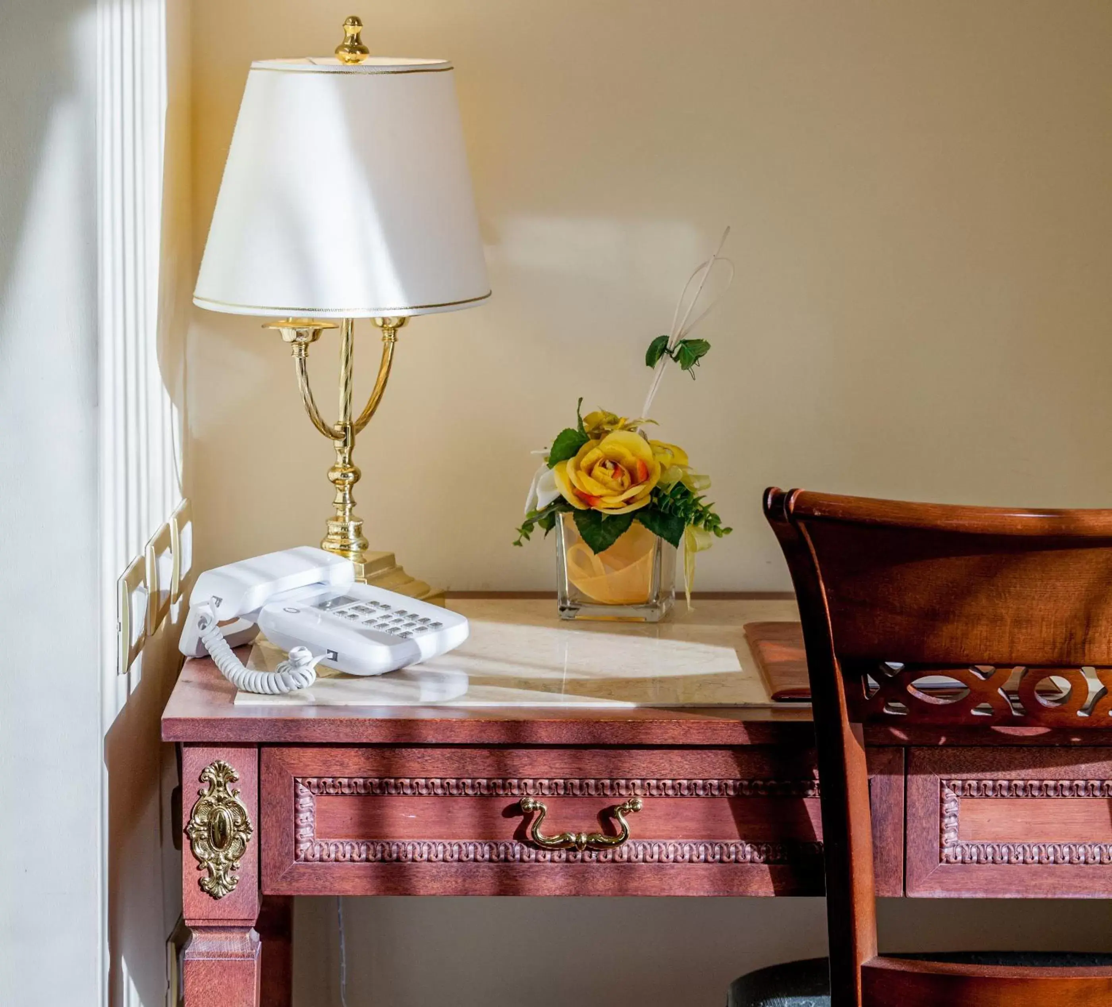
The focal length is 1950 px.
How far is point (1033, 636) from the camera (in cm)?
139.6
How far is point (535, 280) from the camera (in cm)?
198.0
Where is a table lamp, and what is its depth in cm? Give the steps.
Pixel: (345, 231)
Edges: (345, 22), (363, 578)
Size in the image = sqrt((363 - 345)^2 + (578 - 22)^2) = 556 px
Real size: about 49.4 cm
Depth = focal length * real size / size in the image = 1950 * 49.4 / 556 = 173.3 cm
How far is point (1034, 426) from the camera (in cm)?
200.2
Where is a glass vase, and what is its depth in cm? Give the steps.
Pixel: (614, 575)
Edges: (556, 567), (675, 584)
Size in the image = sqrt((675 - 556)^2 + (584 - 567)^2) = 120 px
Real size: about 11.5 cm
Depth = focal length * real size / size in the image = 1950 * 11.5 / 120 = 186.9 cm
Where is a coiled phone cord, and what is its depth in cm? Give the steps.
Pixel: (247, 677)
Edges: (198, 632), (310, 685)
Size in the image = sqrt((310 - 198)^2 + (685 - 632)^2) = 124 px
Real size: about 10.5 cm
Depth = focal length * real size / size in the image = 1950 * 10.5 / 124 = 165.1 cm
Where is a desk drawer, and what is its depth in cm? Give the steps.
Pixel: (576, 796)
Edges: (265, 823), (901, 809)
Size in the image = sqrt((901 - 265)^2 + (823 - 809)^2) = 636 px
Real size: about 52.5 cm
Depth = focal length * real size / size in the image = 1950 * 52.5 / 636 = 161.0 cm
